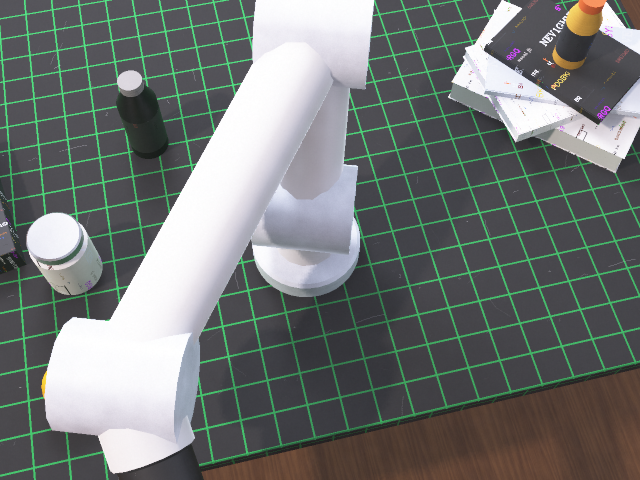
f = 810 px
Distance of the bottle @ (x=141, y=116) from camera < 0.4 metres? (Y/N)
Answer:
N
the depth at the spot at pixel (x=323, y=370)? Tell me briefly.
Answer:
0.962 metres from the camera.
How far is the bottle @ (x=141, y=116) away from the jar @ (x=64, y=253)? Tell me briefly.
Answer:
approx 0.202 metres
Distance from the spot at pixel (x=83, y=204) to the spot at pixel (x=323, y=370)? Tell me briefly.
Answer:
Just about 0.384 metres.
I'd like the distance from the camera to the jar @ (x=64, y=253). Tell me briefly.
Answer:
0.917 metres from the camera.
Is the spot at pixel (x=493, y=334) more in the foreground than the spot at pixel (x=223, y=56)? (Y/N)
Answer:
Y
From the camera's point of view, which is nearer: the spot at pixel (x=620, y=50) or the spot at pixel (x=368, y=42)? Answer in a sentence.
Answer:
The spot at pixel (x=368, y=42) is nearer the lens.
